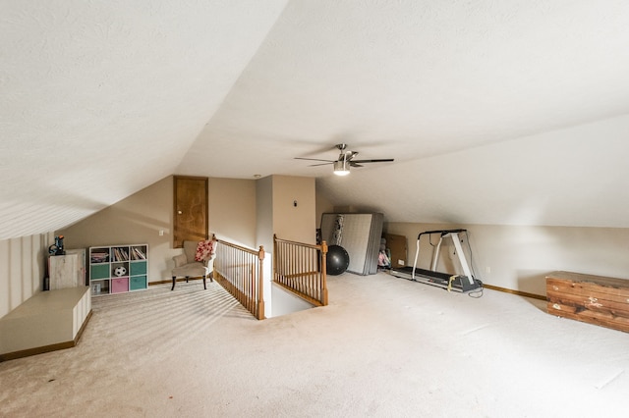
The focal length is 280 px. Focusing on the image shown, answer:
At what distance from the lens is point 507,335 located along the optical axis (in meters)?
3.31

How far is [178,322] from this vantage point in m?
3.73

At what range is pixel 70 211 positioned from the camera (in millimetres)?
3387

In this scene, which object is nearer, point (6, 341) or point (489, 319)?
point (6, 341)

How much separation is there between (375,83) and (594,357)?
3.46 meters

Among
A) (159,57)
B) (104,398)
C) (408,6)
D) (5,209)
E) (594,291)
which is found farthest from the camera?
(594,291)

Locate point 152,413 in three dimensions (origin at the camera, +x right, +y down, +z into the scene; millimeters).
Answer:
(-1194, 1513, 2070)

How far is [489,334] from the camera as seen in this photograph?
333 cm

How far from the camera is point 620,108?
254 centimetres

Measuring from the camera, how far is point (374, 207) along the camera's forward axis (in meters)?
6.93

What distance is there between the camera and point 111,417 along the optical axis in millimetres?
2033

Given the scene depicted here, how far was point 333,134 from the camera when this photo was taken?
323cm

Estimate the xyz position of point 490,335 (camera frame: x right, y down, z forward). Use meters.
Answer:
(2.08, 1.49, 3.31)

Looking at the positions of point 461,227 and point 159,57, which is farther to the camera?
point 461,227

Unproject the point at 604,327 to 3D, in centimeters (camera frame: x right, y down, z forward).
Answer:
(360, 147, 347)

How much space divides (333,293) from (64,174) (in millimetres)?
4079

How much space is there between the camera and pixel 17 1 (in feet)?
1.49

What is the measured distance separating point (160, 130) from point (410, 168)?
158 inches

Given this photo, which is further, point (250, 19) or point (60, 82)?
point (250, 19)

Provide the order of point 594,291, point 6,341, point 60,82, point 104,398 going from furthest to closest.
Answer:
point 594,291 → point 6,341 → point 104,398 → point 60,82

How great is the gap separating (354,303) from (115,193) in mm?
3881

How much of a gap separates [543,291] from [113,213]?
7635 millimetres

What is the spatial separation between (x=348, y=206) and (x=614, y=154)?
17.3 ft
